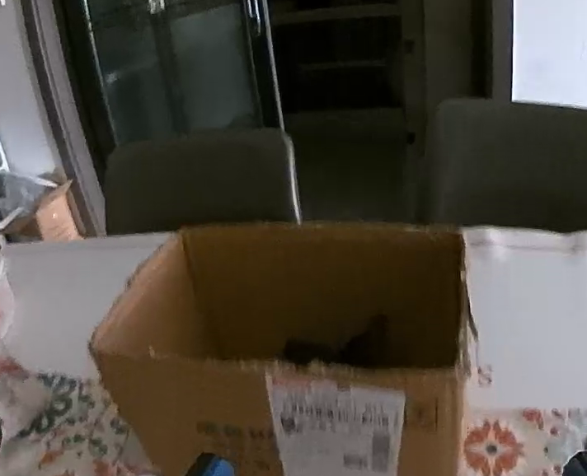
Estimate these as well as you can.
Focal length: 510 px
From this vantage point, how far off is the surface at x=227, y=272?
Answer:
0.429 meters.
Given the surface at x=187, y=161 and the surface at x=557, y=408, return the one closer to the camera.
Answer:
The surface at x=557, y=408.
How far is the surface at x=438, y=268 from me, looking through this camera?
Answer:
0.359 meters.
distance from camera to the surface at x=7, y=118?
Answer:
1.771 meters.
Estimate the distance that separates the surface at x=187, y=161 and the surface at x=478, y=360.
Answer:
0.543 meters.
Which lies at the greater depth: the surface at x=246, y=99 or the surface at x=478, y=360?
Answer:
The surface at x=246, y=99.
